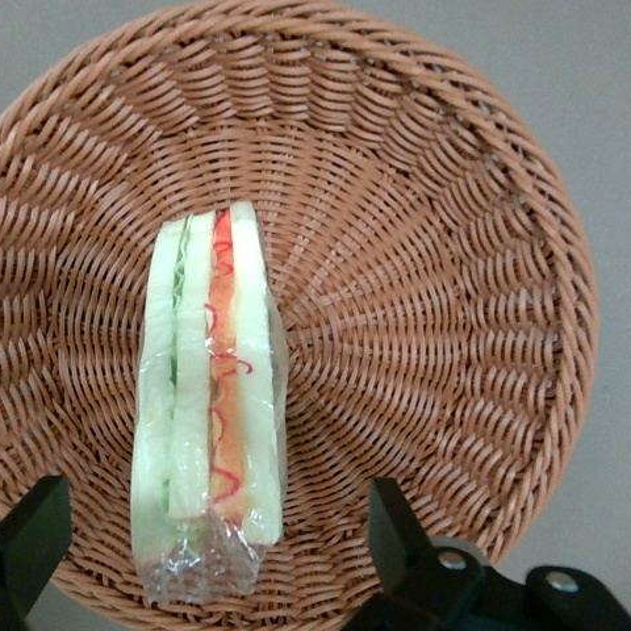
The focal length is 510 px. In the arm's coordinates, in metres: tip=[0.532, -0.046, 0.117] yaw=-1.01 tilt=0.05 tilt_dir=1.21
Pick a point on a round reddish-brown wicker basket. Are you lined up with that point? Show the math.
Round reddish-brown wicker basket: pixel (429, 263)
Going straight down, the gripper lands at: (223, 485)
Gap right in the image ≈ 0.094 m
Gap up in the image ≈ 0.069 m
Image right, in the arm's axes = (cos(yaw), sin(yaw)) = (cos(-1.01), sin(-1.01)) = (0.532, -0.847)
Image up, in the arm's axes = (-sin(yaw), cos(yaw)) = (0.847, 0.532)
Move = gap right · image right + gap up · image up = 0.094 · (0.532, -0.847) + 0.069 · (0.847, 0.532) = (0.108, -0.043) m
New position = tip + move = (0.532, -0.046) + (0.108, -0.043) = (0.640, -0.089) m
Length of the move = √(0.108² + (-0.043)²) = 0.116 m
Lined up (within 0.02 m)? 0.116 ≥ 0.02, so no
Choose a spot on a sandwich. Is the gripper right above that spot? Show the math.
Sandwich: pixel (212, 395)
Going straight down, the gripper lands at: (223, 485)
Gap right in the image ≈ -0.005 m
Gap up in the image ≈ 0.024 m
Image right, in the arm's axes = (cos(yaw), sin(yaw)) = (cos(-1.01), sin(-1.01)) = (0.532, -0.847)
Image up, in the arm's axes = (-sin(yaw), cos(yaw)) = (0.847, 0.532)
Move = gap right · image right + gap up · image up = -0.005 · (0.532, -0.847) + 0.024 · (0.847, 0.532) = (0.018, 0.017) m
New position = tip + move = (0.532, -0.046) + (0.018, 0.017) = (0.550, -0.029) m
Length of the move = √(0.018² + 0.017²) = 0.025 m
Lined up (within 0.02 m)? 0.025 ≥ 0.02, so no
